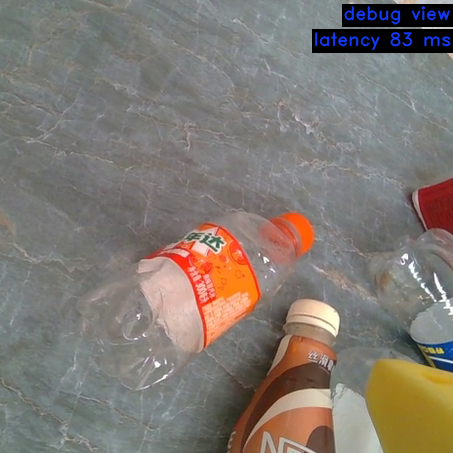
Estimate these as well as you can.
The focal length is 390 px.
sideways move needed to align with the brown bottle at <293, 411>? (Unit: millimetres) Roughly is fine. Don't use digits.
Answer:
right by sixty-two millimetres
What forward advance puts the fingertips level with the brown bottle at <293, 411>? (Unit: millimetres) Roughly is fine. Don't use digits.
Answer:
seventy-two millimetres
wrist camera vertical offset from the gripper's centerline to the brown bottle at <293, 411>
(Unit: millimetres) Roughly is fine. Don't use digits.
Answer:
down by ninety-nine millimetres
